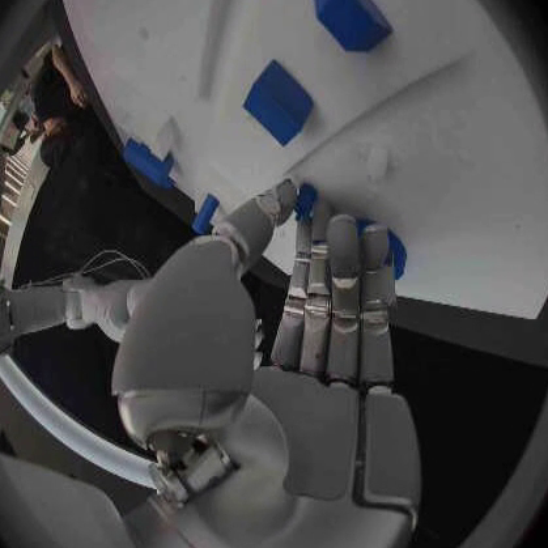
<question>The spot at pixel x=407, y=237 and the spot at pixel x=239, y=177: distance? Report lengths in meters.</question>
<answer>0.134 m</answer>
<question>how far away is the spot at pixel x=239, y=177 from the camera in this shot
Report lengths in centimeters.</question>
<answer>14.1 cm</answer>
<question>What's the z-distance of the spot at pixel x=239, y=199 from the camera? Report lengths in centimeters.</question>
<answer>17.2 cm</answer>
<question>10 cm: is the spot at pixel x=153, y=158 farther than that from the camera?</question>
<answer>yes</answer>
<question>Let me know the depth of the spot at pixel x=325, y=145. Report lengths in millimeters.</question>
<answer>81 mm</answer>
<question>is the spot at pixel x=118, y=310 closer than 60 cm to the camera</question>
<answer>yes</answer>
